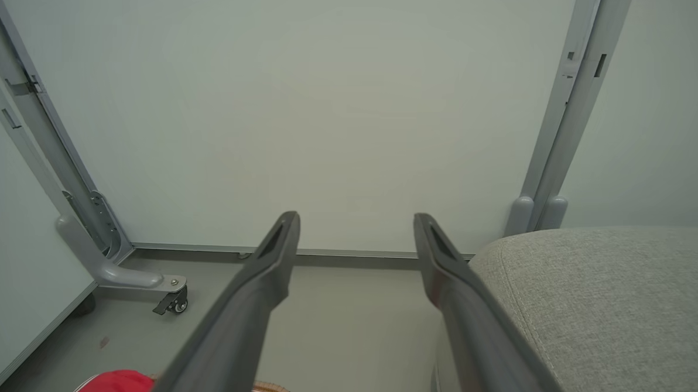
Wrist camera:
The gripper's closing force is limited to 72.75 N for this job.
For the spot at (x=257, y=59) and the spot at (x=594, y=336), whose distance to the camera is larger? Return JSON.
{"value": "spot at (x=257, y=59)"}
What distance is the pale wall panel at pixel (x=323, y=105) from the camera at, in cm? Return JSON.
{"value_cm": 51.1}
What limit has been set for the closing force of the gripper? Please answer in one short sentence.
The closing force is limited to 72.75 N.
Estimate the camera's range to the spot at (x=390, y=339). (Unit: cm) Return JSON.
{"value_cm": 56.8}
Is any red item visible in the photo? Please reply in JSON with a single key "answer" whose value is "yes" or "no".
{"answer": "yes"}
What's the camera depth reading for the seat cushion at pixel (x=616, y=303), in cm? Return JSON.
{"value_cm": 22.4}
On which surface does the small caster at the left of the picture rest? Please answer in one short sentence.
The caster rests on the grey floor.
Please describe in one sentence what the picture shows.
Two dark gripper fingers extend over a grey floor towards pale panels in grey metal frames, with a grey upholstered object on the right and part of a red item at the lower left.
